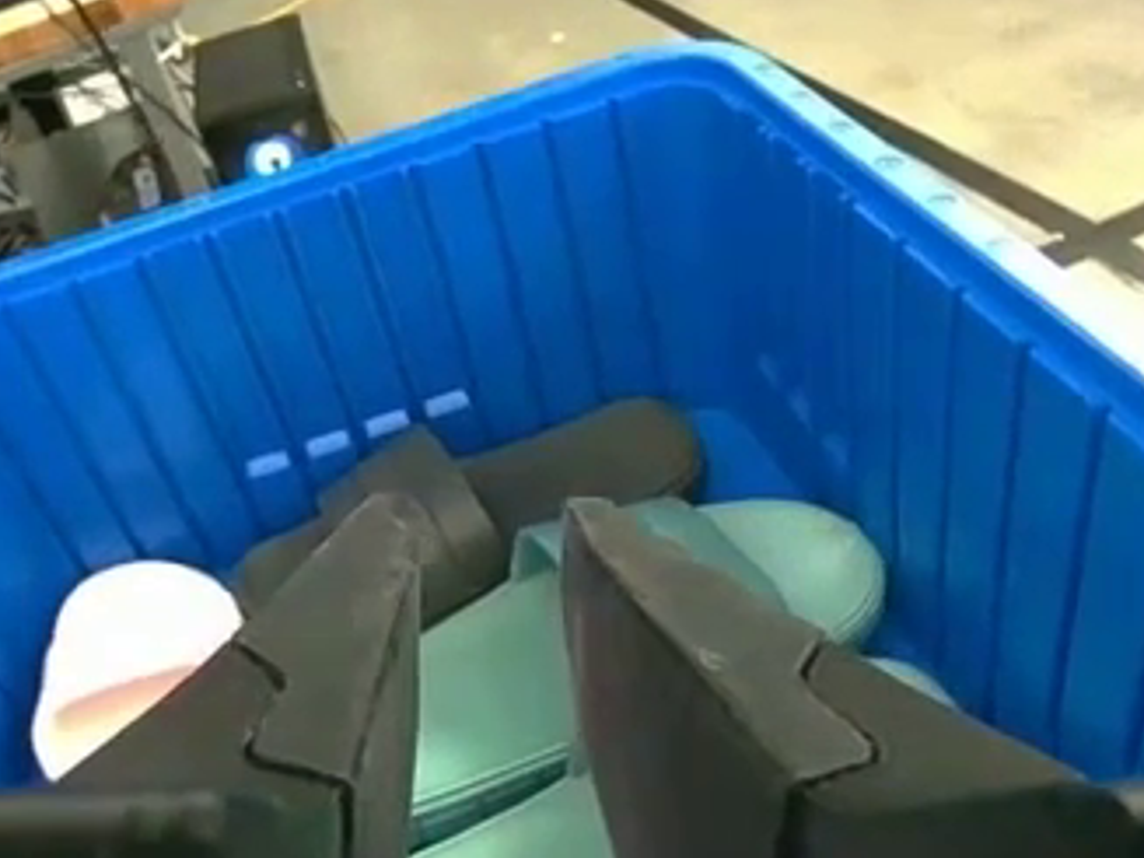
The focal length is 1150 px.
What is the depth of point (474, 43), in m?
3.37
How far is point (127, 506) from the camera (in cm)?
54.9
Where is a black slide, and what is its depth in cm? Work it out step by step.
Pixel: (617, 457)
Opposite edges: (423, 428), (499, 578)
Size in pixels = sqrt((499 - 423)^2 + (578 - 428)^2) = 168 px
Real size: about 7.7 cm
Distance = focal length * real size / size in pixels = 1150 * 7.7 / 168 = 52.7 cm
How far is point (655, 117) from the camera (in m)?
0.52
